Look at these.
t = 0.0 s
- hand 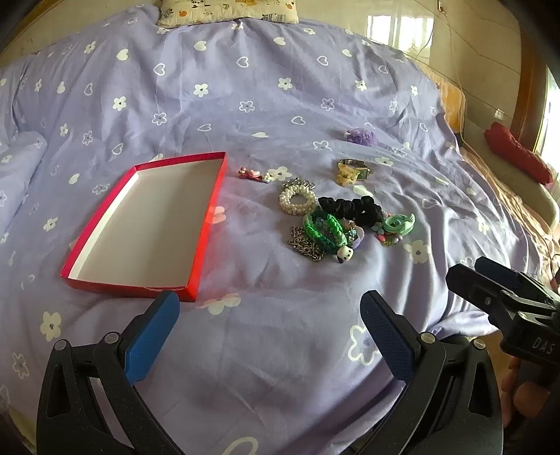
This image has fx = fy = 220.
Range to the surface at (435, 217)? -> The scene depth at the surface at (435, 217) is 0.275 m.
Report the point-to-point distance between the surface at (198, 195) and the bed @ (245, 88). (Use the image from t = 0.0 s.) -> The vector from the surface at (198, 195) to the bed @ (245, 88) has a length of 0.401 m.
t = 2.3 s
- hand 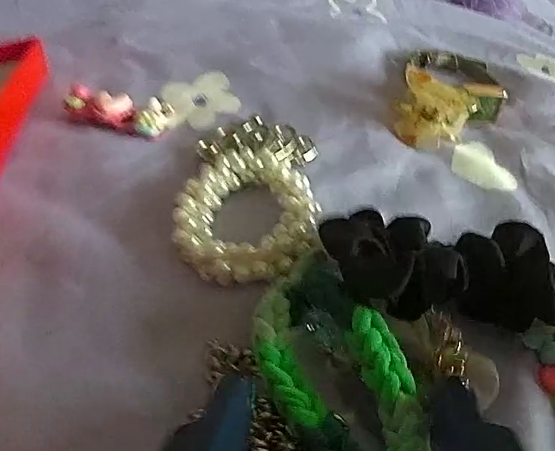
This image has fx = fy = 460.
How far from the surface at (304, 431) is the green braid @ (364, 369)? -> The green braid @ (364, 369) and the surface at (304, 431) are 0.025 m apart.
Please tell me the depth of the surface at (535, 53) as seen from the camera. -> The estimated depth of the surface at (535, 53) from the camera is 0.297 m.
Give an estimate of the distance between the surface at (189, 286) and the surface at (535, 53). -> Measured in 3D, the distance from the surface at (189, 286) to the surface at (535, 53) is 0.310 m.
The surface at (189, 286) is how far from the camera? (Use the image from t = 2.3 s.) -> The surface at (189, 286) has a depth from the camera of 0.158 m.
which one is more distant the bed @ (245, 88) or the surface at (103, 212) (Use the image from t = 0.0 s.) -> In terms of distance to the camera, between the bed @ (245, 88) and the surface at (103, 212) the larger belongs to the bed @ (245, 88).
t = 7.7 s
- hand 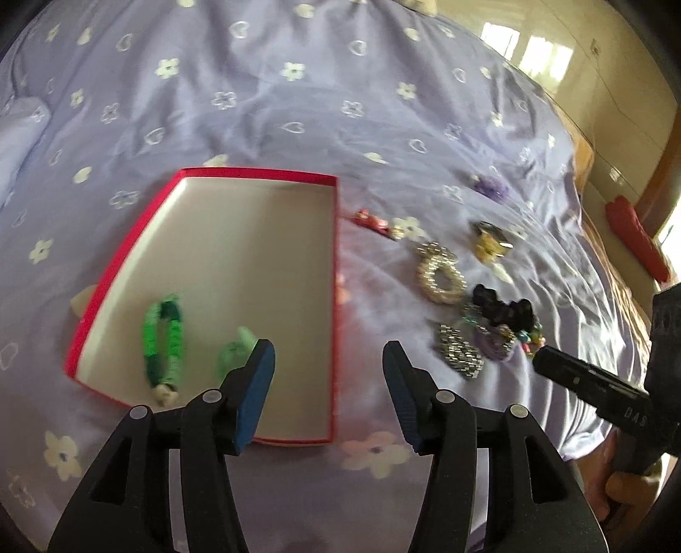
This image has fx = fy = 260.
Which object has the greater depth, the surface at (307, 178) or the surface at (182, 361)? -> Comparing how far the surface at (307, 178) and the surface at (182, 361) are from the camera, the farther is the surface at (307, 178).
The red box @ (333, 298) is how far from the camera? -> In camera coordinates, the red box @ (333, 298) has a depth of 0.210 m.
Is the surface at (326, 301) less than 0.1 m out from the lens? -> No.
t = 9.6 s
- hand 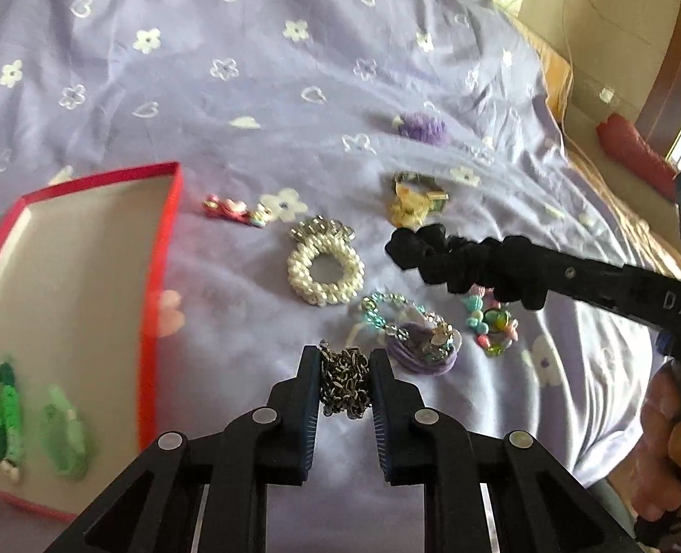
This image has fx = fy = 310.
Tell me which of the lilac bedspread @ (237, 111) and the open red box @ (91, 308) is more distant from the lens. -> Of the lilac bedspread @ (237, 111) and the open red box @ (91, 308), the one farther from the camera is the lilac bedspread.
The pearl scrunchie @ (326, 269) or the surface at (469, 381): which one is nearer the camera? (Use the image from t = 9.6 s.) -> Checking the pearl scrunchie @ (326, 269) against the surface at (469, 381), the one with less depth is the surface at (469, 381).
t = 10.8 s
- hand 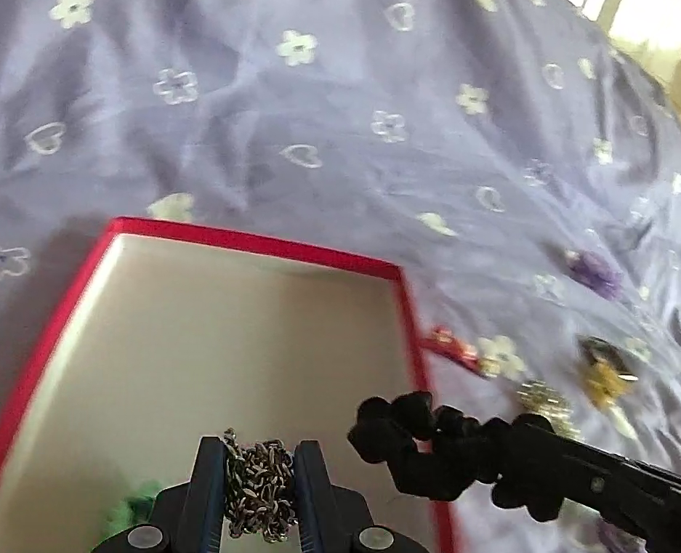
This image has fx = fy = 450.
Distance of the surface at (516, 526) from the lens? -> The scene depth at the surface at (516, 526) is 0.218 m.
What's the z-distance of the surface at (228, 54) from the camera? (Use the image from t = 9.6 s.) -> The surface at (228, 54) lies at roughly 0.378 m from the camera.
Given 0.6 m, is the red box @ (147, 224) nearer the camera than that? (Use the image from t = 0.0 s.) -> Yes.
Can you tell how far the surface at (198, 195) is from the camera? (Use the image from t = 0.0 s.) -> From where the picture was taken, the surface at (198, 195) is about 0.330 m away.
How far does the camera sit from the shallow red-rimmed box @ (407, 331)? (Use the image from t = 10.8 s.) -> From where the picture was taken, the shallow red-rimmed box @ (407, 331) is about 0.290 m away.
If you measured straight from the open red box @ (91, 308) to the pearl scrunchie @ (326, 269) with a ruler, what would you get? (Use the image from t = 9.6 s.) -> The distance from the open red box @ (91, 308) to the pearl scrunchie @ (326, 269) is 0.182 m.
